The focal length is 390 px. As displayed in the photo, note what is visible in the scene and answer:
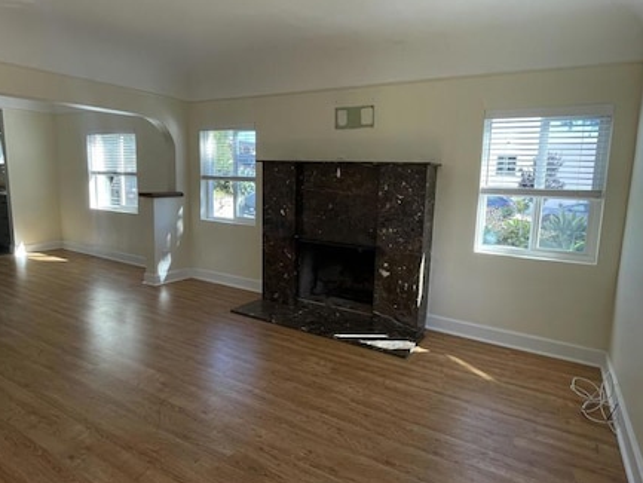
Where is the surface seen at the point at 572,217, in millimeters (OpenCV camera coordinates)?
(2006, -195, 2984)

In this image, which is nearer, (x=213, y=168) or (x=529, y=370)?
(x=529, y=370)

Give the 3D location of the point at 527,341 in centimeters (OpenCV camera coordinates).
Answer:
(174, 83, 320)

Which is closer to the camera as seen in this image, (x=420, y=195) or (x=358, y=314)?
(x=420, y=195)

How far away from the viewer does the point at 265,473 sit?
6.34 feet

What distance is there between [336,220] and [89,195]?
4760mm

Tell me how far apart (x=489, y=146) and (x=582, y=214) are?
905mm

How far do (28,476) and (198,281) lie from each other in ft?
10.8

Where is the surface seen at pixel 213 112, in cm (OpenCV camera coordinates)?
(-132, -159, 473)

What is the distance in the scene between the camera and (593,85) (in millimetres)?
2725

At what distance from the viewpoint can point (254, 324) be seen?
3746 millimetres

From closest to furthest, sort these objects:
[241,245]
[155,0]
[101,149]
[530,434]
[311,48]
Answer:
[530,434] < [155,0] < [311,48] < [241,245] < [101,149]

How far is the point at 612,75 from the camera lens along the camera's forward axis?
266 cm

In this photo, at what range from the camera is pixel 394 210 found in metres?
3.38

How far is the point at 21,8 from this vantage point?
298cm

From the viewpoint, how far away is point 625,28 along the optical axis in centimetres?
253

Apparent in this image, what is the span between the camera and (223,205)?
4.95 metres

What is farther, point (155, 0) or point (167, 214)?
point (167, 214)

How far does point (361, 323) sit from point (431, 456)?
5.54 ft

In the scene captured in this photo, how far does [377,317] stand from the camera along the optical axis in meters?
3.61

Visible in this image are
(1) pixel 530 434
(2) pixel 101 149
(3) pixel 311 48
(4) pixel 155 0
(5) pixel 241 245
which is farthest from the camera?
(2) pixel 101 149

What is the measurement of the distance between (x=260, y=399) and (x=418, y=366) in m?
1.21

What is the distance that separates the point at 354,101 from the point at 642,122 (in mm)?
2292
